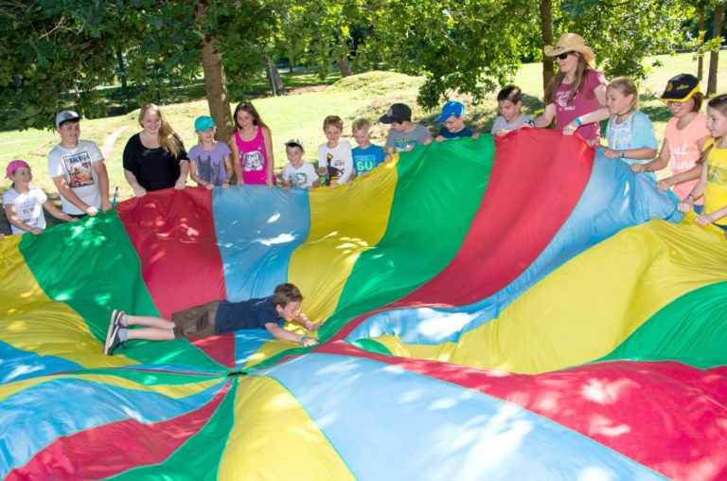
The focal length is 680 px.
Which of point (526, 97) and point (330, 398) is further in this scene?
point (526, 97)

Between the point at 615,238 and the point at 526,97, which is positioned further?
the point at 526,97

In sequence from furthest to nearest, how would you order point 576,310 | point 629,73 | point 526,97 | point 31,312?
point 526,97, point 629,73, point 31,312, point 576,310

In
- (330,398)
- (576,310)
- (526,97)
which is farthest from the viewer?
(526,97)

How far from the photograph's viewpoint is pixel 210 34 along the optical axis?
6.21m

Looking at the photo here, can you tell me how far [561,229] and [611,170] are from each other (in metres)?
0.47

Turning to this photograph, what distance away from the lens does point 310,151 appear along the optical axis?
1291cm

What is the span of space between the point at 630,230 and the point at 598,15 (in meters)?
6.40

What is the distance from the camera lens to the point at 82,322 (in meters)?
4.47

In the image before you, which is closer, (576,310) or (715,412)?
(715,412)

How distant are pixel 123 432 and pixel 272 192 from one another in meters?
3.06

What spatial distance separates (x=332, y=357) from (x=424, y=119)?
12.0 meters

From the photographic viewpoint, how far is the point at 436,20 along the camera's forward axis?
23.7ft

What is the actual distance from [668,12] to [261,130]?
748cm

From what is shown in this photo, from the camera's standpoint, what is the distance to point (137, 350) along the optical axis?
14.4 feet

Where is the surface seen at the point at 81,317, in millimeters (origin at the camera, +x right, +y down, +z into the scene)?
(-1876, 514, 4512)

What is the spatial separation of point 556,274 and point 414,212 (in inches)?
62.6

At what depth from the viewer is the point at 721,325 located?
2988 millimetres

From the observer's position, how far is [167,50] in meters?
6.11

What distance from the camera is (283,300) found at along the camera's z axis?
4.35 meters

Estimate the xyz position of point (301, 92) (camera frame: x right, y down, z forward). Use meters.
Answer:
(-2.05, -4.89, 22.36)

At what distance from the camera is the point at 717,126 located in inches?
144

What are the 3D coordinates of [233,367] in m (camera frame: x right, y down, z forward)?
(-0.77, 0.75, 4.02)
